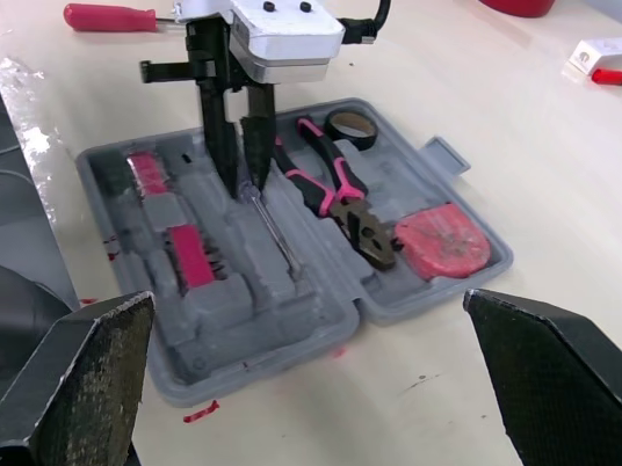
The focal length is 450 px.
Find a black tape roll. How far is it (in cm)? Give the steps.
Pixel: (348, 124)
Opposite edges: (326, 117), (376, 137)
Span in the image = sqrt((376 - 326)^2 + (137 - 117)^2) = 54 px
Physical span: about 4.3 cm
Depth = focal length * physical span / span in the image = 450 * 4.3 / 54 = 35.8 cm
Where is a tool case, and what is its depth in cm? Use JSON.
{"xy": [232, 330], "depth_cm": 26.1}
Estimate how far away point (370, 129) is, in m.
0.366
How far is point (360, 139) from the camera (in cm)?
35.8
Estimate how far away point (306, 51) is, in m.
0.210
